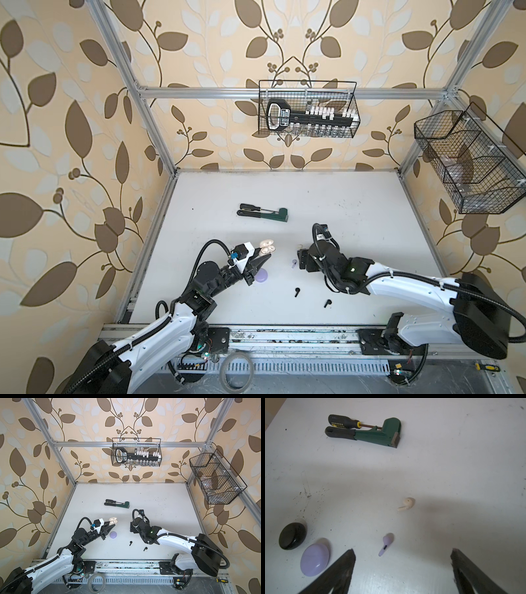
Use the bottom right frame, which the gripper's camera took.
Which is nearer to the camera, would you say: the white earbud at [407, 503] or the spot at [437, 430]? the white earbud at [407, 503]
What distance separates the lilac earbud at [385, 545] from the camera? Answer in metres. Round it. approximately 0.19 metres
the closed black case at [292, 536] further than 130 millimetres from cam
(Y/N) Y
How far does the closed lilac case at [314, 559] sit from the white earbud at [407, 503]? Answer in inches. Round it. approximately 7 inches
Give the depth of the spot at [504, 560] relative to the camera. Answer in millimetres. approximately 142 millimetres
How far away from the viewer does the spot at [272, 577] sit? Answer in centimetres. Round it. approximately 23 centimetres
